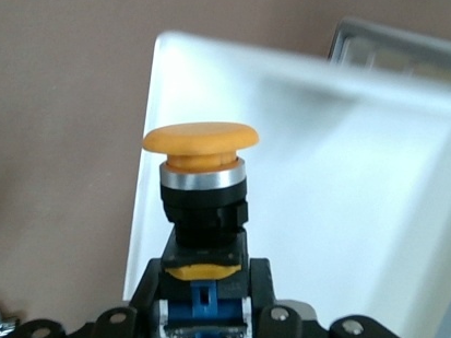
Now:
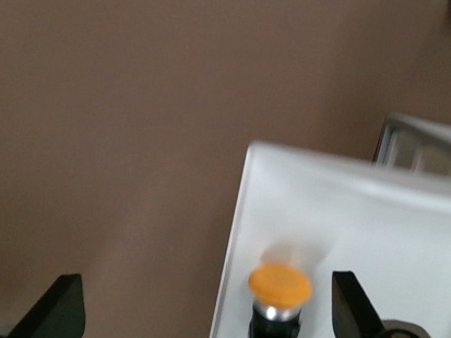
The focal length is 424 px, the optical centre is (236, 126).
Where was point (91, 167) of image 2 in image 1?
[8, 85]
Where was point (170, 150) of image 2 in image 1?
[99, 63]
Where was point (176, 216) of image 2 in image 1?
[111, 136]
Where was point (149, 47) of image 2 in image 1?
out of view
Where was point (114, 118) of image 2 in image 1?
[29, 27]
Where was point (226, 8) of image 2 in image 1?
out of view
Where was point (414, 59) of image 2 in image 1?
out of view
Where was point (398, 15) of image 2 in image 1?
out of view
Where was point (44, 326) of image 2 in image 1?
on the gripper
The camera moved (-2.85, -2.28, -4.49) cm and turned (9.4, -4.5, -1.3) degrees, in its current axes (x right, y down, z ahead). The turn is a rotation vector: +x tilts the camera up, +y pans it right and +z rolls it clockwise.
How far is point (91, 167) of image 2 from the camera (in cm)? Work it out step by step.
Match in image 1: (8, 85)
Lens distortion: small
Corrected for the turn = (8, 85) rotated by (-9.4, 4.5, 1.3) degrees = (50, 150)
Parallax in x = 50 - 91 = -41 px
Pixels from centre = 50 - 236 = -186 px
Depth = (focal length * move right - pixels from centre * move ahead) / parallax = (424 * (-2.85) - (-186) * (-4.49)) / (-41) = (-1208.4 - 835.14) / (-41) = -2043.54 / (-41) = 49.8 cm
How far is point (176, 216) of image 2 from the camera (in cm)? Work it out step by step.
Match in image 1: (111, 136)
Lens distortion: small
Corrected for the turn = (111, 136) rotated by (-9.4, 4.5, 1.3) degrees = (144, 203)
Parallax in x = 144 - 176 = -32 px
Pixels from centre = 144 - 236 = -92 px
Depth = (focal length * move right - pixels from centre * move ahead) / parallax = (424 * (-2.85) - (-92) * (-4.49)) / (-32) = (-1208.4 - 413.08) / (-32) = -1621.48 / (-32) = 50.7 cm
